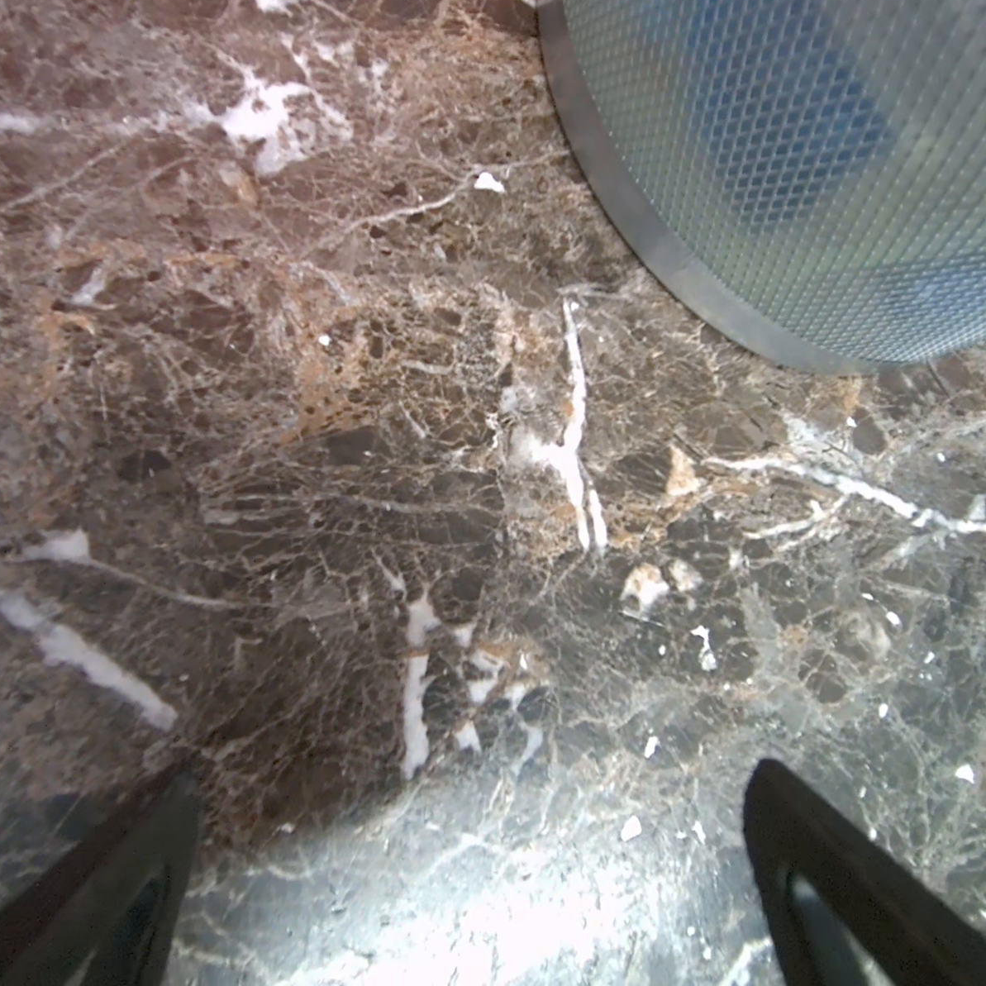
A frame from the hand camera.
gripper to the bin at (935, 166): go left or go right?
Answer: Right, I think.
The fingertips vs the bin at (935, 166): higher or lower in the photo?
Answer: In the photo, the fingertips appear lower than the bin at (935, 166).
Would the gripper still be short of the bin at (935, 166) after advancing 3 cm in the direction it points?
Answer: yes
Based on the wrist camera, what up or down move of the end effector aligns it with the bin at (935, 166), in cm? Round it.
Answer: Go 9 cm up.
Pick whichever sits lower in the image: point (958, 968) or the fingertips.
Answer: In the image, point (958, 968) appears lower than the fingertips.
